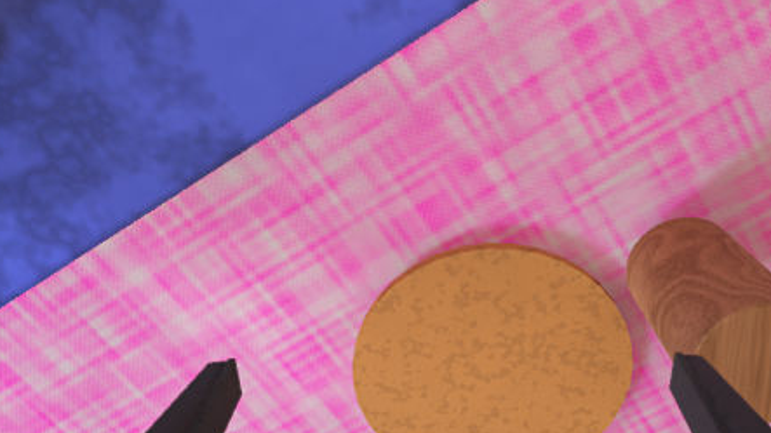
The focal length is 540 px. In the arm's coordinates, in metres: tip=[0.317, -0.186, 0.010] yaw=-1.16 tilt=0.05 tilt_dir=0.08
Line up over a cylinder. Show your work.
Cylinder: at (731, 315)
Going straight down, the gripper lands at: (448, 209)
Gap right in the picture ≈ 0.065 m
Gap up in the picture ≈ -0.008 m
Picture right, in the arm's axes = (cos(yaw), sin(yaw)) = (cos(-1.16), sin(-1.16)) = (0.399, -0.917)
Picture up, in the arm's axes = (-sin(yaw), cos(yaw)) = (0.917, 0.399)
Move = gap right · picture right + gap up · picture up = 0.065 · (0.399, -0.917) + (-0.008) · (0.917, 0.399) = (0.019, -0.063) m
New position = tip + move = (0.317, -0.186) + (0.019, -0.063) = (0.336, -0.249) m
Length of the move = √(0.019² + (-0.063)²) = 0.066 m
Lined up before moving (within 0.02 m)? 0.066 ≥ 0.02, so no
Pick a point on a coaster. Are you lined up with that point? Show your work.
Coaster: at (491, 362)
Going straight down, the gripper lands at: (448, 209)
Gap right in the picture ≈ 0.014 m
Gap up in the picture ≈ -0.054 m
Picture right, in the arm's axes = (cos(yaw), sin(yaw)) = (cos(-1.16), sin(-1.16)) = (0.399, -0.917)
Picture up, in the arm's axes = (-sin(yaw), cos(yaw)) = (0.917, 0.399)
Move = gap right · picture right + gap up · picture up = 0.014 · (0.399, -0.917) + (-0.054) · (0.917, 0.399) = (-0.044, -0.034) m
New position = tip + move = (0.317, -0.186) + (-0.044, -0.034) = (0.273, -0.220) m
Length of the move = √((-0.044)² + (-0.034)²) = 0.056 m
Lined up (within 0.02 m)? 0.056 ≥ 0.02, so no
